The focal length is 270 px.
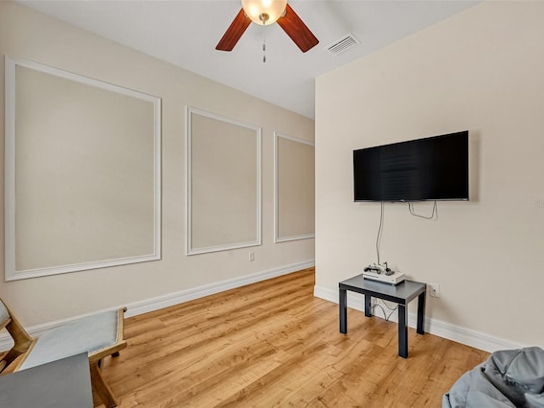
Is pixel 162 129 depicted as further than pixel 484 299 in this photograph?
Yes

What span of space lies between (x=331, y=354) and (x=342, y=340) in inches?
10.5

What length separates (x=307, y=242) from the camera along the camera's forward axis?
4951 millimetres

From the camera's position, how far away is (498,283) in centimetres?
215

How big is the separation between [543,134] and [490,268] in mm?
1054

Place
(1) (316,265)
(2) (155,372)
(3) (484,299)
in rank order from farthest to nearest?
1. (1) (316,265)
2. (3) (484,299)
3. (2) (155,372)

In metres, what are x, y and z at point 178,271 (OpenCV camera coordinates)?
(-1.12, 0.81, 3.15)

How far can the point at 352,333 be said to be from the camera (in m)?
2.44

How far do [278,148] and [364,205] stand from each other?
195 cm

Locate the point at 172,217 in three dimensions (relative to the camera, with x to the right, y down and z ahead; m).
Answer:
(-1.17, 0.16, 3.11)

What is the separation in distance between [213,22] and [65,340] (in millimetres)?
2713

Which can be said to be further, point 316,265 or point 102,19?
point 316,265

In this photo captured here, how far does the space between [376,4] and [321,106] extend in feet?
3.97

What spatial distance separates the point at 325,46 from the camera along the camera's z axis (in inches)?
109

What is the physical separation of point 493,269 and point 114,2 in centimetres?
378

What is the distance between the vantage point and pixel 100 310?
2.55 m

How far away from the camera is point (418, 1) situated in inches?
86.7

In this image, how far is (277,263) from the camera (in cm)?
436

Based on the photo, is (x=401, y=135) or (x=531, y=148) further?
(x=401, y=135)

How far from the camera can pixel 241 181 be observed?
3.85 metres

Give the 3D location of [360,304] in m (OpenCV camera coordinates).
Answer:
(0.97, 1.11, 2.98)

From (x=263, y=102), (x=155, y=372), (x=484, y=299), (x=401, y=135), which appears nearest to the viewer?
(x=155, y=372)

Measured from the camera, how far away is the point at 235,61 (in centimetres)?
307
